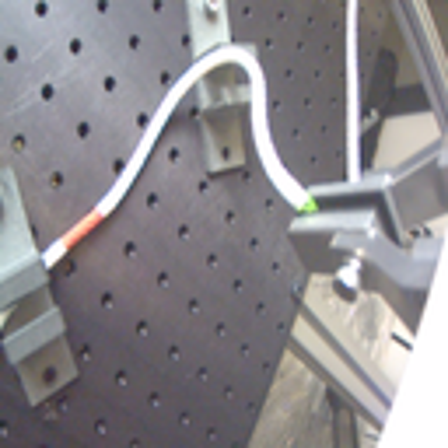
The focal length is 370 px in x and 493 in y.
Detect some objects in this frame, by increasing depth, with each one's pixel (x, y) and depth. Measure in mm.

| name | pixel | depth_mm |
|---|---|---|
| gray metal bracket | [36, 334] | 142 |
| gray metal bracket | [222, 99] | 200 |

